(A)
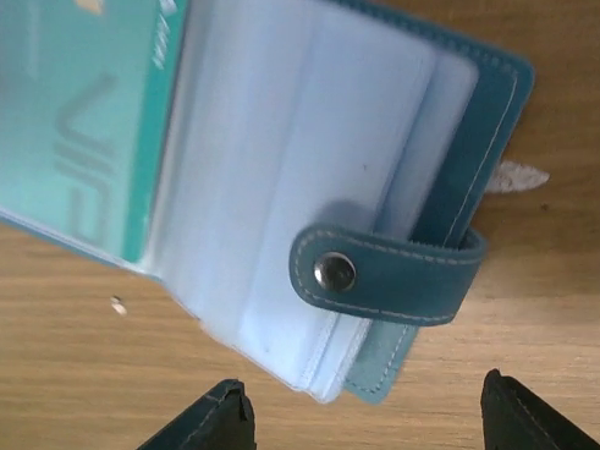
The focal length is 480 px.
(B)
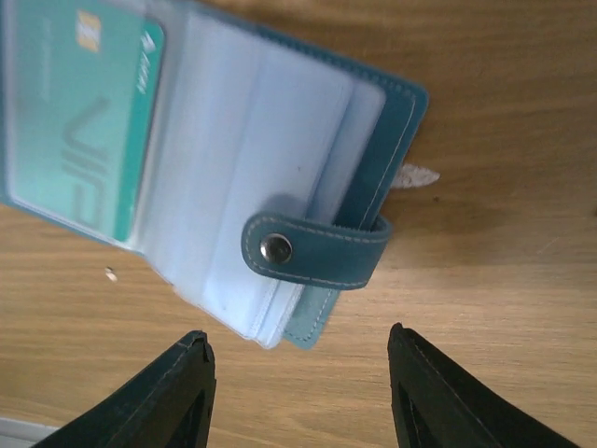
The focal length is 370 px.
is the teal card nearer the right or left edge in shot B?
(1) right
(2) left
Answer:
2
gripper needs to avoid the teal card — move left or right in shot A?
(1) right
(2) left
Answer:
1
